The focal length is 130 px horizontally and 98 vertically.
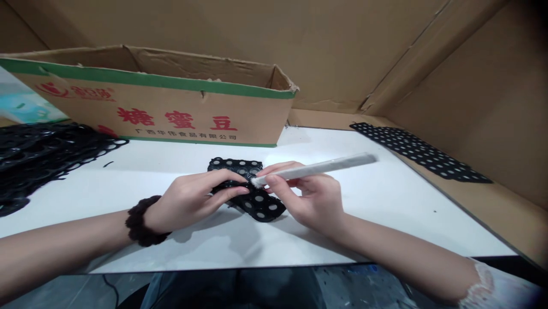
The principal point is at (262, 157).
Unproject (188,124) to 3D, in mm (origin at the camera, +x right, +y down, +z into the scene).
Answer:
(-143, -84, 261)

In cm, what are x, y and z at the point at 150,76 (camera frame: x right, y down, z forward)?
(-15.5, -14.9, 18.8)

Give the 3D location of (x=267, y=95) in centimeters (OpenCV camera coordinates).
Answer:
(0.9, -12.8, 21.1)

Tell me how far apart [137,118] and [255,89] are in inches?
9.03

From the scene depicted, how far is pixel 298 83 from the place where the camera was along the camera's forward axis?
0.500 m

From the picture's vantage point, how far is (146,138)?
30.9 centimetres

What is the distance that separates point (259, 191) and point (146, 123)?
280 mm

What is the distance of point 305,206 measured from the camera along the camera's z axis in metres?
0.127

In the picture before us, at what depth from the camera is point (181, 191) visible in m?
0.121

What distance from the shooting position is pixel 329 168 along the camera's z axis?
107mm

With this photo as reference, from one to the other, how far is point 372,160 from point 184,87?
0.259m

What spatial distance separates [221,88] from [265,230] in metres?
0.275

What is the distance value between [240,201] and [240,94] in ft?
0.685

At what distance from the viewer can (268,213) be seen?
0.170 m

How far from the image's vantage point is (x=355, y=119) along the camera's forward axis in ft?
1.735

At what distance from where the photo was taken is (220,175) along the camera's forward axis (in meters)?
0.137

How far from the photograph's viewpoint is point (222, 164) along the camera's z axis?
249 mm
